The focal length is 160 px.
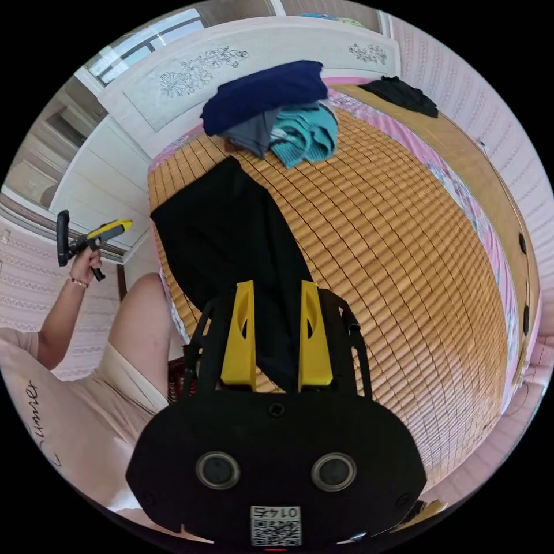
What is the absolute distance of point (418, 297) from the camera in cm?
26.5

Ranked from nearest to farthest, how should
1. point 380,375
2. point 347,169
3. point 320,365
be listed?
1. point 320,365
2. point 380,375
3. point 347,169

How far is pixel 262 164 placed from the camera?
37.5 centimetres

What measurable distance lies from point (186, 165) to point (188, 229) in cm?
31.2

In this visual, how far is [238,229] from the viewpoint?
33.8cm

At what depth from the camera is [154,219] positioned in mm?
388

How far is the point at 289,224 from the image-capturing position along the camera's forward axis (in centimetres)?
33.0

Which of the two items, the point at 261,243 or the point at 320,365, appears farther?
the point at 261,243

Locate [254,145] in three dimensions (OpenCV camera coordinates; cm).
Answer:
(-6.9, -39.5, 35.8)

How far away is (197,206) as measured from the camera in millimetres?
368

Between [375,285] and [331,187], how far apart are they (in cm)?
24.5

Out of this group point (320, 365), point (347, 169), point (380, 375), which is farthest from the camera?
point (347, 169)

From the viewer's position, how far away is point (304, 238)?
12.62 inches

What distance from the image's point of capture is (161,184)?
439 mm

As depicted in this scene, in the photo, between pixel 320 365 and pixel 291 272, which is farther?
pixel 291 272

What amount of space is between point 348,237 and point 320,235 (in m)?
0.059

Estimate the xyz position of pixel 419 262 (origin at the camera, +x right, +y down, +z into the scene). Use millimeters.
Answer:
(311, -48, 275)

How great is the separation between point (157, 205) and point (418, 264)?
76.2 cm

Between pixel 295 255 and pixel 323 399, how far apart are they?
11.18 inches

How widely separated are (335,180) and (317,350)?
405 millimetres

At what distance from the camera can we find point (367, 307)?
281 millimetres

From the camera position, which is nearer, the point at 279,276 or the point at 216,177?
the point at 279,276

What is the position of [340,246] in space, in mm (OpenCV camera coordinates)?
(126, -76, 307)
